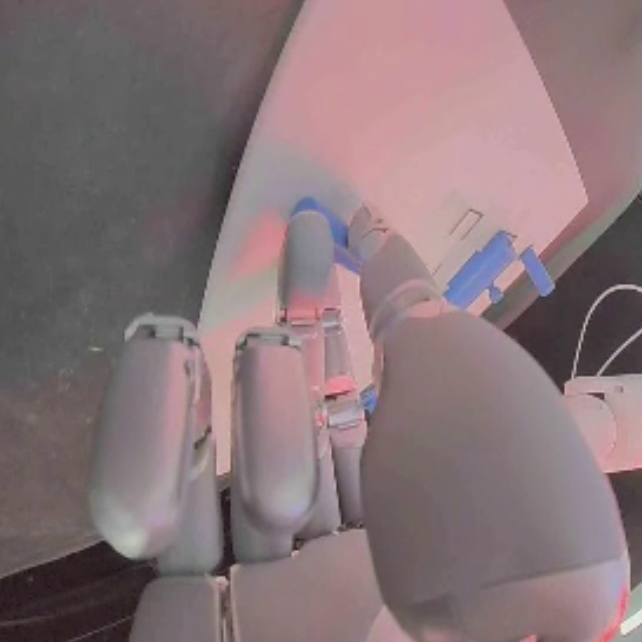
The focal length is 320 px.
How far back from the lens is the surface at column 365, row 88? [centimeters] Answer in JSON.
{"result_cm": 8.9}
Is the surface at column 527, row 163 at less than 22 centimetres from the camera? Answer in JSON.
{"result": true}
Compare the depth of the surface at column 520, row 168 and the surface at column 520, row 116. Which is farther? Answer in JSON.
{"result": "surface at column 520, row 168"}
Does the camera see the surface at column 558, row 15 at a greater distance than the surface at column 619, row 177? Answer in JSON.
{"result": false}
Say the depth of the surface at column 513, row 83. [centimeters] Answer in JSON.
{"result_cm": 10.6}
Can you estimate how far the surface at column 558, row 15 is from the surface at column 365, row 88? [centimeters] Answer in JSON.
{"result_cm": 9.3}
